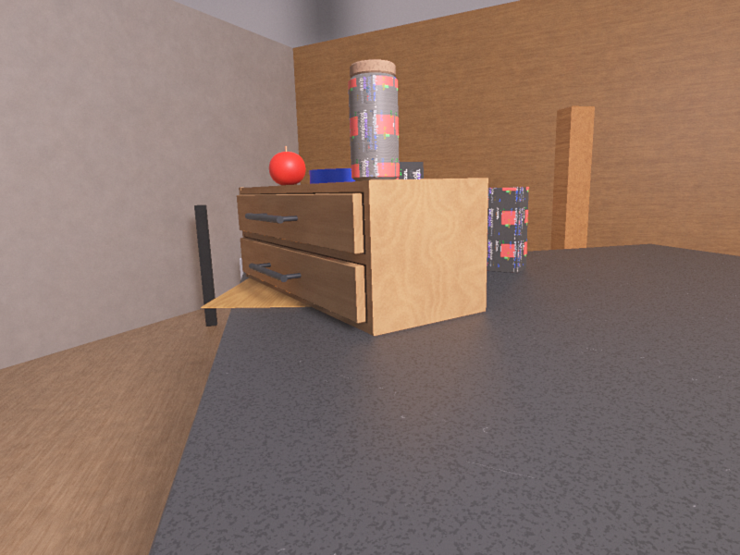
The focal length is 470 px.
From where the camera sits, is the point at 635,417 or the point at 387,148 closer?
the point at 635,417

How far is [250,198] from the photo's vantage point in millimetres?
878

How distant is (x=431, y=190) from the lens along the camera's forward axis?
0.59 m

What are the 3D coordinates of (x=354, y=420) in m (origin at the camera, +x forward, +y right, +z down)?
(0.370, -0.012, 0.114)

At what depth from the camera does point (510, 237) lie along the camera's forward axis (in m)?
0.95

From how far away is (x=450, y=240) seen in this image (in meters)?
0.62

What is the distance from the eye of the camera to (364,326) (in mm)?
590

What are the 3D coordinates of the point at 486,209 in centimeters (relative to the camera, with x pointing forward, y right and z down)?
(64.4, 16.1, -9.4)

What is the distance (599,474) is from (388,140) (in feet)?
1.46

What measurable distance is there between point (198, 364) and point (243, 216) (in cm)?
209.9

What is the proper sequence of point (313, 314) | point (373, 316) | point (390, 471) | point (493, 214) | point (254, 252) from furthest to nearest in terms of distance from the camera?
point (493, 214), point (254, 252), point (313, 314), point (373, 316), point (390, 471)

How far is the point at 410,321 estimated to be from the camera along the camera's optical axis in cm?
60.1

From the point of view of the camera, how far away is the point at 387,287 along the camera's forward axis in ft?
1.88

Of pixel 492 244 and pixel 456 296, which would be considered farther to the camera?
pixel 492 244

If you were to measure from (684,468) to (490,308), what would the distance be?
1.323ft

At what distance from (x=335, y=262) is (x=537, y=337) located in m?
0.27

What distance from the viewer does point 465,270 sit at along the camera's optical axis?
25.21 inches
